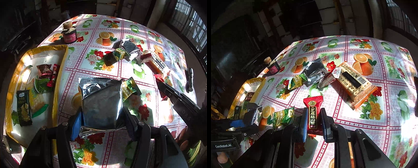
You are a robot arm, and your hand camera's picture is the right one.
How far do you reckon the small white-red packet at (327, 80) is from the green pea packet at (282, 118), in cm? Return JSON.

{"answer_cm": 13.9}

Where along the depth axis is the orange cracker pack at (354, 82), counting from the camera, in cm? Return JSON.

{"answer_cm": 16.2}

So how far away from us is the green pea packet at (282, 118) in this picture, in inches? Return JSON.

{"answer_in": 6.3}

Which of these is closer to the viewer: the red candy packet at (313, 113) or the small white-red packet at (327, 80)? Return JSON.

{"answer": "red candy packet"}

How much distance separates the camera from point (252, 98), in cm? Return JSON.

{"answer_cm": 22.5}

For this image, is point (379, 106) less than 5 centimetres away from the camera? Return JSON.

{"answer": false}

